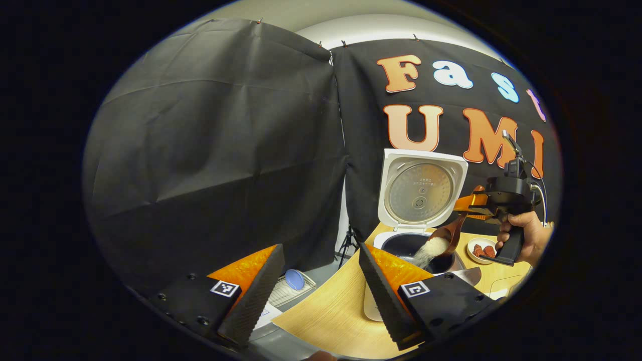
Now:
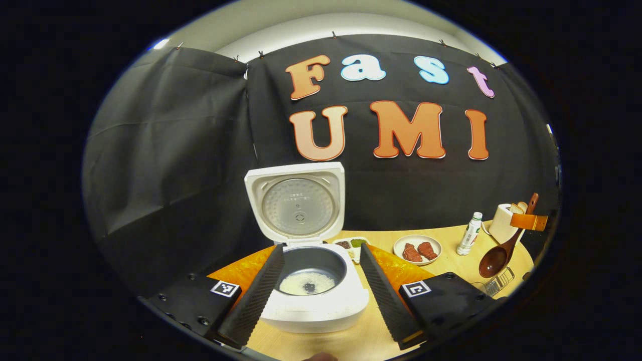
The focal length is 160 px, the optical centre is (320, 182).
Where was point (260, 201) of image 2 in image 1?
[390, 181]
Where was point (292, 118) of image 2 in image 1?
[387, 109]
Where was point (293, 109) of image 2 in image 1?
[386, 101]
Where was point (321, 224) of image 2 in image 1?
[433, 212]
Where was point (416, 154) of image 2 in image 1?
[496, 163]
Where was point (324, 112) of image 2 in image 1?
[420, 109]
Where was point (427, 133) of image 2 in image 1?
[506, 146]
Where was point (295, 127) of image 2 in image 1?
[389, 118]
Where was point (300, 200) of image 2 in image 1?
[426, 185]
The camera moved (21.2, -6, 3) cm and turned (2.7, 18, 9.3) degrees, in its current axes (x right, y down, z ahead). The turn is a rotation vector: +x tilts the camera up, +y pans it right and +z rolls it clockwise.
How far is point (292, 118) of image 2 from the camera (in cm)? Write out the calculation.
In image 1: (387, 109)
Lens distortion: too large to triangulate
Estimated depth ≈ 86.5 cm
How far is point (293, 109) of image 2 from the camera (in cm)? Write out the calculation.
In image 1: (386, 101)
Lens distortion: too large to triangulate
Estimated depth ≈ 84.7 cm
